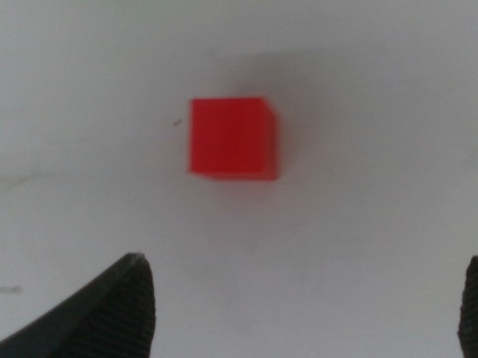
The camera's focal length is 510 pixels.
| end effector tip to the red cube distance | 7.2 in |
